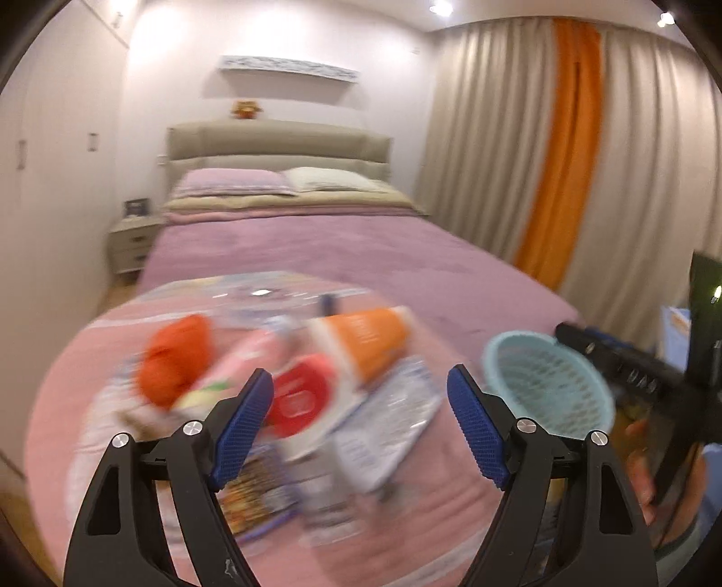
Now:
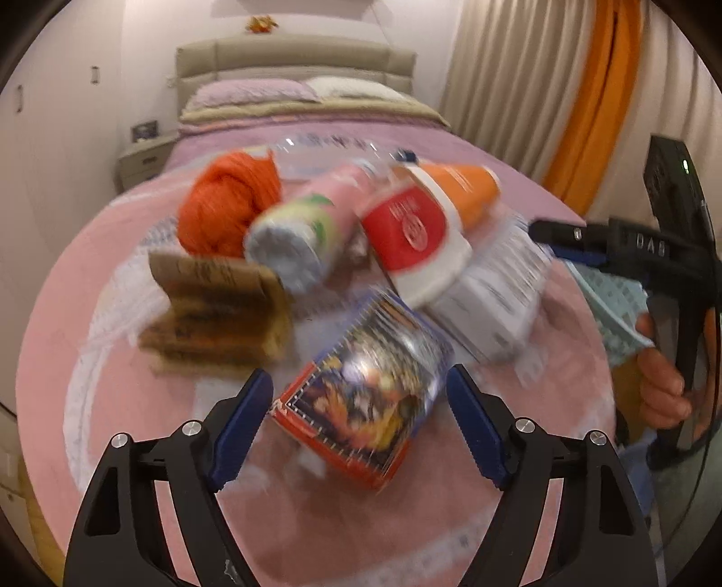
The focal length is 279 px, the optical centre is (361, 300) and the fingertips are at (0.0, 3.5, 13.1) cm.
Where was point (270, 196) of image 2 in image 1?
[197, 368]
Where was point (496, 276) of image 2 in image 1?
[365, 433]
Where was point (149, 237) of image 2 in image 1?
[120, 371]
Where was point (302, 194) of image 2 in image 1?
[214, 376]
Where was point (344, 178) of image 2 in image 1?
[254, 352]
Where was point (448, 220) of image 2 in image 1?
[340, 381]
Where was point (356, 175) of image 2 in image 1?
[269, 343]
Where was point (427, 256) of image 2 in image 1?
[310, 420]
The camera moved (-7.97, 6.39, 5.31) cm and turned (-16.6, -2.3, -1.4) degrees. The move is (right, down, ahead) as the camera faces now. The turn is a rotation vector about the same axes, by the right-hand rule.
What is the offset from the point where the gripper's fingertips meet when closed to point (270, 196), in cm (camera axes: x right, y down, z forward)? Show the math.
In image 1: (197, 368)
Lens distortion: too large to triangulate
Estimated depth: about 18.2 cm
Right of the camera: about -6.6 cm
Down from the camera: about -7.4 cm
From the fingertips = (right, down, depth) - fingertips = (-6.6, -7.4, 18.2) - (0.0, 3.5, 13.1) = (-6.6, -10.9, 5.1) cm
Between the fingers? no
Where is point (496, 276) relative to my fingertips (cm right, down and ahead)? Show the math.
In image 1: (365, 433)
Lens distortion: too large to triangulate
Estimated depth: about 15.9 cm
Right of the camera: about 8.4 cm
Down from the camera: about -1.5 cm
From the fingertips = (right, down, depth) - fingertips = (8.4, -1.5, 15.9) - (0.0, 3.5, 13.1) = (8.4, -5.0, 2.8) cm
Between the fingers? no
